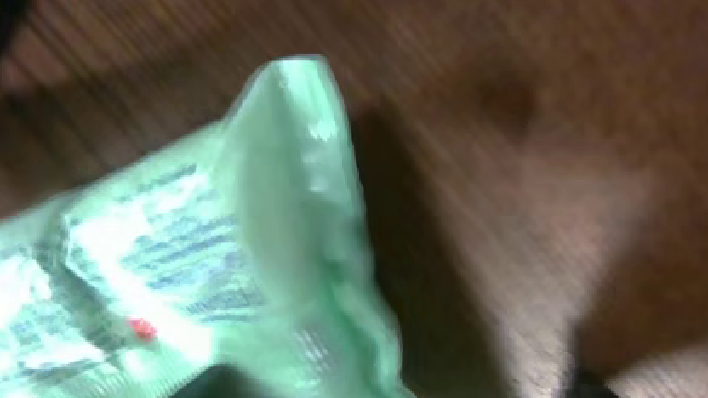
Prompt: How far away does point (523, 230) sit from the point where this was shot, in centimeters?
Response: Approx. 9 cm

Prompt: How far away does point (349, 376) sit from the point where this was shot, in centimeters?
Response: Approx. 9 cm

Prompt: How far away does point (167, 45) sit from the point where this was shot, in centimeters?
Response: Approx. 11 cm

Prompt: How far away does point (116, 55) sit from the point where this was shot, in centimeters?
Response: Approx. 11 cm

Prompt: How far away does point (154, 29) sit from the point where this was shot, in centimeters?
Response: Approx. 11 cm

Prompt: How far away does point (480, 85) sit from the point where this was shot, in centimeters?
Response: Approx. 8 cm

